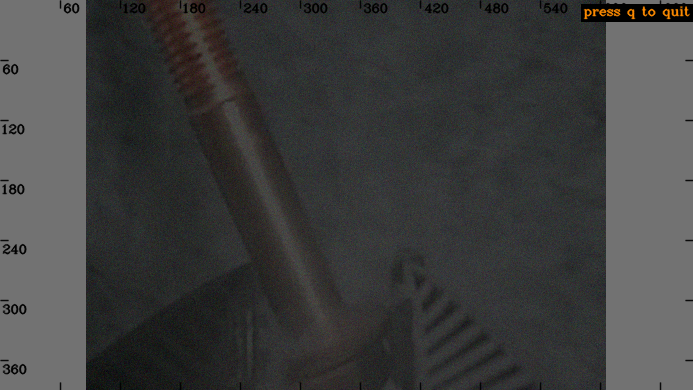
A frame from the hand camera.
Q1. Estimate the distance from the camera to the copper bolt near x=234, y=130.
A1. about 11.9cm

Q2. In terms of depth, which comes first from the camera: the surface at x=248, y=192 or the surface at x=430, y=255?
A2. the surface at x=248, y=192

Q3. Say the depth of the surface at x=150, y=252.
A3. about 17.2cm

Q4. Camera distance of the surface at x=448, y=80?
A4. about 15.0cm

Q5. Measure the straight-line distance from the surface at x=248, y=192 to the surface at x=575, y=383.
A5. about 9.0cm

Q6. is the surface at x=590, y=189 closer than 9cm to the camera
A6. no

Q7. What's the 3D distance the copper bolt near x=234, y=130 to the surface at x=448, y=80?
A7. about 4.7cm

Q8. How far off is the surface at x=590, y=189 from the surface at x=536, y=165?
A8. about 1.1cm

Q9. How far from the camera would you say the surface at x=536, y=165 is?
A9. about 15.5cm

